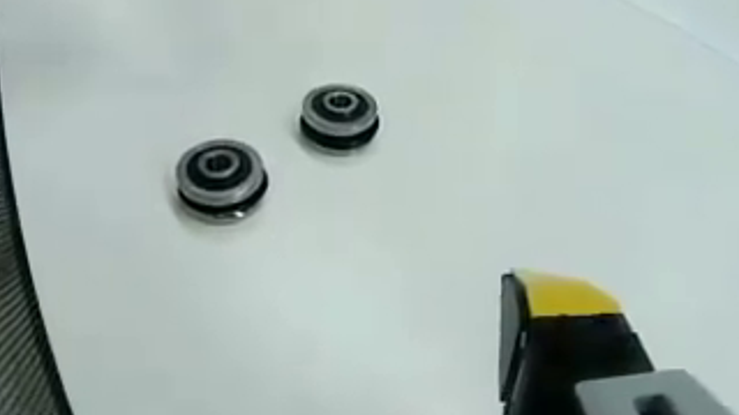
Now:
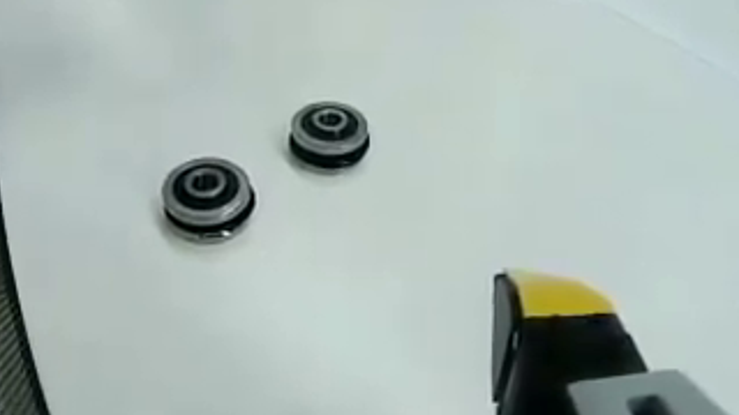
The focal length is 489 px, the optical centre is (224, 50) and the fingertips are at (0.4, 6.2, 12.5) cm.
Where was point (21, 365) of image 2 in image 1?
[34, 354]
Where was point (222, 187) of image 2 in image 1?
[236, 168]
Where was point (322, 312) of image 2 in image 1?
[334, 292]
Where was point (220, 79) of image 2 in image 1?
[228, 64]
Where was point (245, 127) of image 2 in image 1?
[256, 110]
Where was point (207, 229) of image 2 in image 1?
[220, 210]
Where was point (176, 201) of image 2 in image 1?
[190, 182]
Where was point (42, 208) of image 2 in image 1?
[55, 193]
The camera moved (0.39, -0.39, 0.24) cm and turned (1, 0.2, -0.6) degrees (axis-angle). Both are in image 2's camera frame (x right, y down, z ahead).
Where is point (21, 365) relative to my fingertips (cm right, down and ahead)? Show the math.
In image 1: (34, 354)
Lens distortion: too large to triangulate
Depth ≈ 16.2 cm
Right of the camera ≈ -8.5 cm
Down from the camera ≈ 13.3 cm
Offset = (right, down, depth) - fingertips = (-8.5, 13.3, 16.2) - (0.4, 6.2, 12.5) = (-8.9, 7.1, 3.7) cm
Is that point where the fingertips would close? no
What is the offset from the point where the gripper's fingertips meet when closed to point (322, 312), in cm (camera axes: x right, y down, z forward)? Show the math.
In image 1: (334, 292)
Lens distortion: too large to triangulate
Depth ≈ 17.7 cm
Right of the camera ≈ 4.0 cm
Down from the camera ≈ 10.8 cm
Offset = (right, down, depth) - fingertips = (4.0, 10.8, 17.7) - (0.4, 6.2, 12.5) = (3.6, 4.6, 5.2) cm
Is that point where the fingertips would close? no
